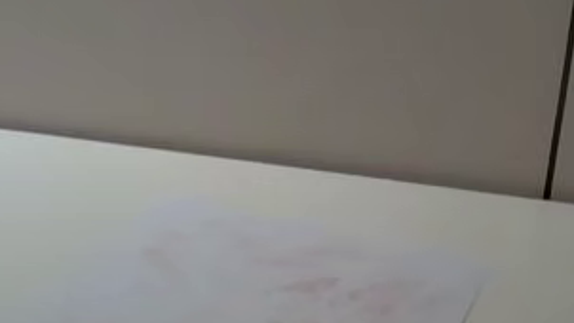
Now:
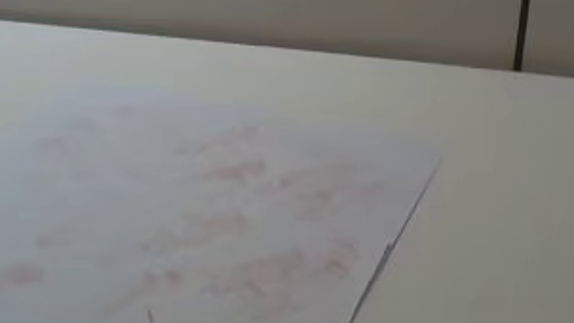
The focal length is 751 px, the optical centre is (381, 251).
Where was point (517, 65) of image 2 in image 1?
[547, 193]
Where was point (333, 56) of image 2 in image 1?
[387, 182]
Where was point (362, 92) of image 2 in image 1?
[413, 215]
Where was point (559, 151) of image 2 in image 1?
out of view
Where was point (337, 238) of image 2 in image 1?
out of view
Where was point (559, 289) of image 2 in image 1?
out of view
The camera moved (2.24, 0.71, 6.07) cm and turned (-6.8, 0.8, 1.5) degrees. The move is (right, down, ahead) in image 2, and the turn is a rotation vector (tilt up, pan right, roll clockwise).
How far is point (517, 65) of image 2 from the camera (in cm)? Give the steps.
In image 1: (547, 193)
Lens distortion: small
Without the rotation = (547, 193) rotated by (6.8, -0.8, -1.5) degrees = (536, 98)
Disparity in y = 98 - 65 = 33 px
Pixels from centre = 98 - 251 = -153 px
Depth = (focal length * move down - pixels from centre * move ahead) / disparity = (751 * 0.71 - (-153) * 6.07) / 33 = (533.21 - (-928.71)) / 33 = 1461.92 / 33 = 44.3 cm
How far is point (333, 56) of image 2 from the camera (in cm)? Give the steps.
In image 1: (387, 182)
Lens distortion: small
Without the rotation = (387, 182) rotated by (6.8, -0.8, -1.5) degrees = (373, 91)
Disparity in x = 373 - 333 = 40 px
Pixels from centre = 373 - 381 = -8 px
Depth = (focal length * move right - pixels from centre * move ahead) / disparity = (751 * 2.24 - (-8) * 6.07) / 40 = (1682.24 - (-48.56)) / 40 = 1730.8 / 40 = 43.3 cm
